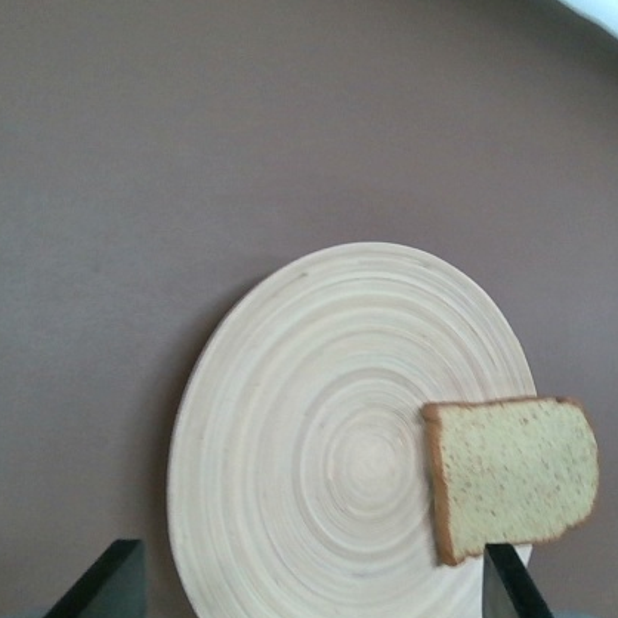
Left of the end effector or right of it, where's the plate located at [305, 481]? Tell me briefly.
Should be left.

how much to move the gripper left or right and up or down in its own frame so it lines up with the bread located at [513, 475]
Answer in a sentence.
The gripper should go 0.13 metres to the right and 0.06 metres down.

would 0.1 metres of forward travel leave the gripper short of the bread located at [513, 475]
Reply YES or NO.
YES

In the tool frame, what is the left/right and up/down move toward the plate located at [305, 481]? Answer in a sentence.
To center the plate located at [305, 481] on the tool axis, the gripper moves 0.02 metres to the left and 0.05 metres down.

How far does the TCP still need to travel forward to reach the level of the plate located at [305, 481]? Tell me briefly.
0.20 metres from the fingertips.

